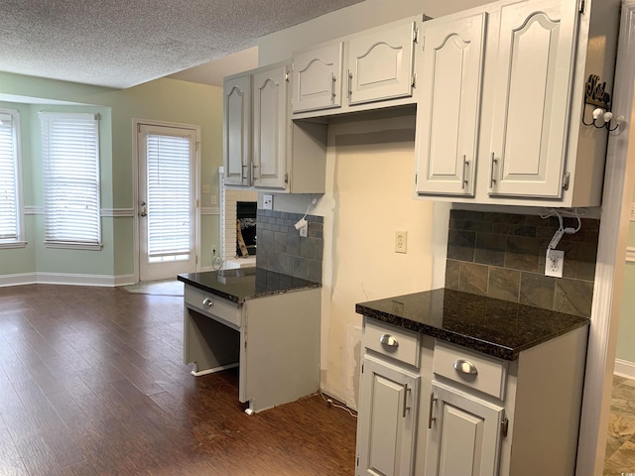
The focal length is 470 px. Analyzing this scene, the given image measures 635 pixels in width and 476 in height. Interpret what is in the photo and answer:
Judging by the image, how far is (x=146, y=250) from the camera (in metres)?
6.31

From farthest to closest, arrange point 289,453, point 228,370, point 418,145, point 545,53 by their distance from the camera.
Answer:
1. point 228,370
2. point 289,453
3. point 418,145
4. point 545,53

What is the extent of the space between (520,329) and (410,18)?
1.40m

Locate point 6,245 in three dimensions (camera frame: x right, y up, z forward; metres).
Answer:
(-3.88, -0.09, 5.84)

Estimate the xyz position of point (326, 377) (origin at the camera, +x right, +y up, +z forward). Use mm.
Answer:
(62, -922, 3098)

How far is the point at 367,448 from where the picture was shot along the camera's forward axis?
2.07 meters

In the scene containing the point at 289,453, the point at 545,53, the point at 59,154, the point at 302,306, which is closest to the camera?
the point at 545,53

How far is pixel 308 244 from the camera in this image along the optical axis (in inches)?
124

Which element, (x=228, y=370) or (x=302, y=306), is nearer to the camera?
(x=302, y=306)

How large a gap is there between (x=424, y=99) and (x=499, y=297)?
957mm

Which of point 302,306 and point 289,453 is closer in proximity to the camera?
point 289,453

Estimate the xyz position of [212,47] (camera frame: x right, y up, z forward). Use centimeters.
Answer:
(-83, 152, 372)

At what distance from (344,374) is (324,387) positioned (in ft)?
0.76

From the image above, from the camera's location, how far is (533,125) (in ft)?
5.56

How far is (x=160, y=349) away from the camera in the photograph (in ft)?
12.9

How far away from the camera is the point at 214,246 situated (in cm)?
691

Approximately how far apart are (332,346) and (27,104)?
5.20 meters

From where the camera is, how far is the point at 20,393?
9.95 ft

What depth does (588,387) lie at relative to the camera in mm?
1911

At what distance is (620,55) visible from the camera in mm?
1737

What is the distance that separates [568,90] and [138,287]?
5584 millimetres

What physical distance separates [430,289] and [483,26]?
1.25 metres
